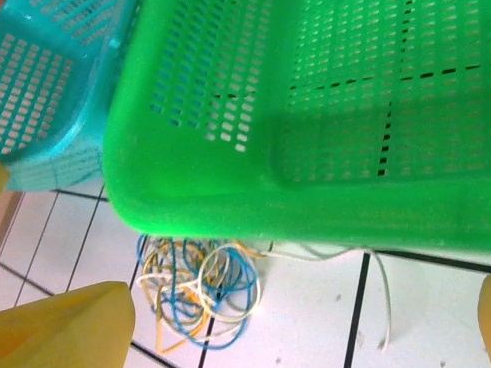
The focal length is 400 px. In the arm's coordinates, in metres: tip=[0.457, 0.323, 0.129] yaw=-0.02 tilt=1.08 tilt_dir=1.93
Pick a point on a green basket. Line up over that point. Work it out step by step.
Green basket: at (365, 77)
Where the gripper would land: (449, 328)
Gap right in the image: about -0.020 m
Gap up in the image: about 0.142 m
Image right, in the arm's axes = (cos(yaw), sin(yaw)) = (cos(-0.02), sin(-0.02)) = (1.000, -0.020)
Image up, in the arm's axes = (-sin(yaw), cos(yaw)) = (0.020, 1.000)
Move = gap right * image right + gap up * image up = -0.020 * (1.000, -0.020) + 0.142 * (0.020, 1.000) = (-0.017, 0.142) m
New position = tip + move = (0.457, 0.323) + (-0.017, 0.142) = (0.440, 0.465) m
Distance to move = sqrt((-0.017)^2 + 0.142^2) = 0.143 m
Lined up to begin with (within 0.02 m)? 0.143 >= 0.02, so no
